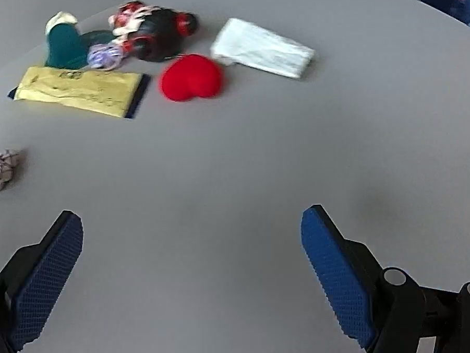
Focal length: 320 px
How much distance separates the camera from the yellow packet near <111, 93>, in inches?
10.5in or so.

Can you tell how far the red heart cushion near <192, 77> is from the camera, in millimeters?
About 242mm.

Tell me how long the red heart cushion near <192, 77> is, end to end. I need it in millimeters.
close to 48mm

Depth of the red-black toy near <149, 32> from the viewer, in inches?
Roughly 10.4in.

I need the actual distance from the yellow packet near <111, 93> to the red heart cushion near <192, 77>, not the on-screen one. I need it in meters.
They're about 0.073m apart.

